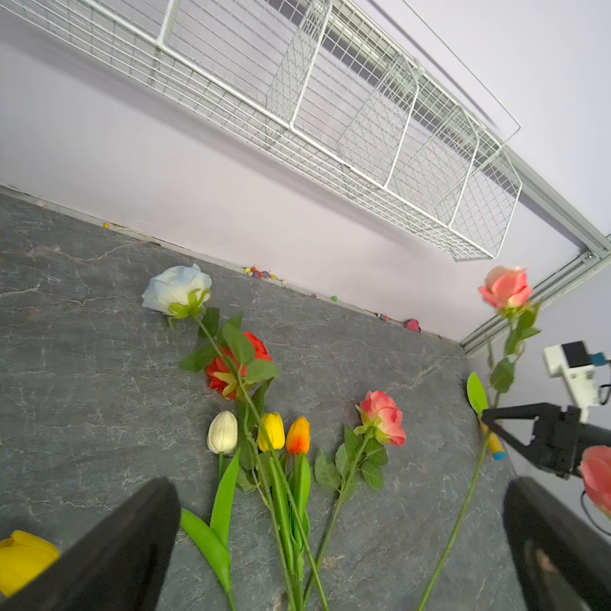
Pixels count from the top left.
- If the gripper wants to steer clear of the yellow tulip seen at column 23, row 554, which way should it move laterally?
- Right.
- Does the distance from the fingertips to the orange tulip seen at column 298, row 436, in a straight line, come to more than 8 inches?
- Yes.
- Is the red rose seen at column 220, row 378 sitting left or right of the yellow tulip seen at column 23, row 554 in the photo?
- Right.
